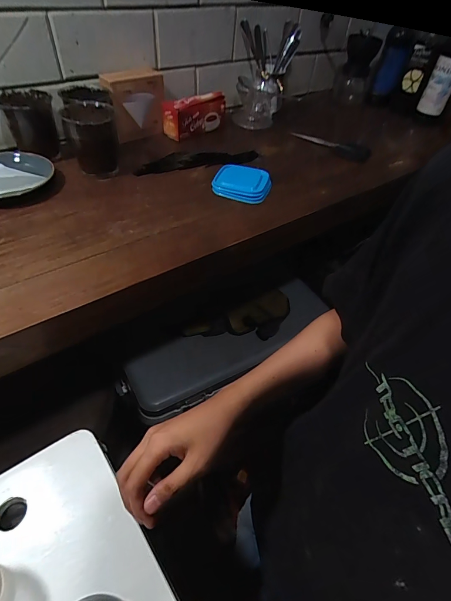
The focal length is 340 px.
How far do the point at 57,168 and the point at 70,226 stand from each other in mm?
181

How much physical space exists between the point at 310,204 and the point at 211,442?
440 millimetres

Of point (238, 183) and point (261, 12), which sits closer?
point (238, 183)

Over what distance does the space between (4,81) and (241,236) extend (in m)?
0.49

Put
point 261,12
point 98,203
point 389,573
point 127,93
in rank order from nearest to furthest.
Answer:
point 389,573 < point 98,203 < point 127,93 < point 261,12

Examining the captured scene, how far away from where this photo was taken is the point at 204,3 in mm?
655

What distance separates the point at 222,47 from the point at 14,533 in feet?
3.01

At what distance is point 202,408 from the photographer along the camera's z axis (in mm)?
369

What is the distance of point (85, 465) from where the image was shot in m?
0.45

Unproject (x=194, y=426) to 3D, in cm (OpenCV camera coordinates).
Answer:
(-3.2, 12.8, 34.3)

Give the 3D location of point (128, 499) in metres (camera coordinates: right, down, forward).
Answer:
(-0.091, 0.186, 0.318)

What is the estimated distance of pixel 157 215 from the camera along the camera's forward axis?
21.79 inches

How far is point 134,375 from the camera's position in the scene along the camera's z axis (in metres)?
0.65

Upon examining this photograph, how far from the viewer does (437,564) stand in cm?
22.2

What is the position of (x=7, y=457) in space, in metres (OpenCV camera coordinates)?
(-0.410, 0.296, 0.640)

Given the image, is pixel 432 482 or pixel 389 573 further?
pixel 389 573

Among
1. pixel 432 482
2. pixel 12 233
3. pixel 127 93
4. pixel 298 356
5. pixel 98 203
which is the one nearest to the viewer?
pixel 432 482

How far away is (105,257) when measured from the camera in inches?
18.73

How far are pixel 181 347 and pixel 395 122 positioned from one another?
0.79 meters

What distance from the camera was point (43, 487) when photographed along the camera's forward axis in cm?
43.0

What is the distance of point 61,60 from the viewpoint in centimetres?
60.4

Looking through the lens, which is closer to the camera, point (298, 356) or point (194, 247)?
point (298, 356)

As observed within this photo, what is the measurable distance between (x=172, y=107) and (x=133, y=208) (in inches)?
10.73
